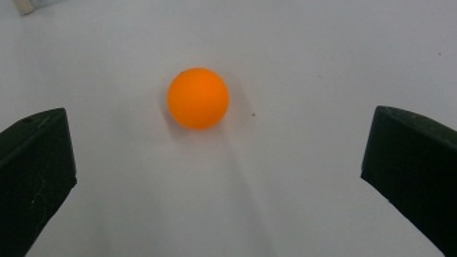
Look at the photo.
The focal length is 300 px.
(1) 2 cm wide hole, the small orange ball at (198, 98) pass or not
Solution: no
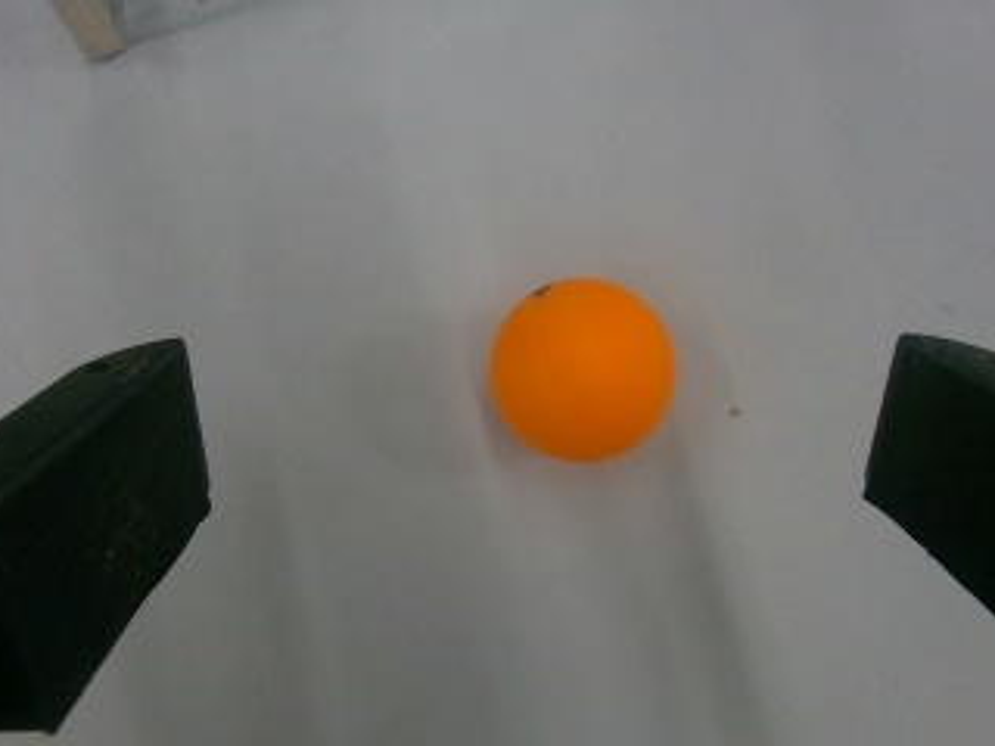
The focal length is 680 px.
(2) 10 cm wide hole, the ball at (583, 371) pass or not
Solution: yes
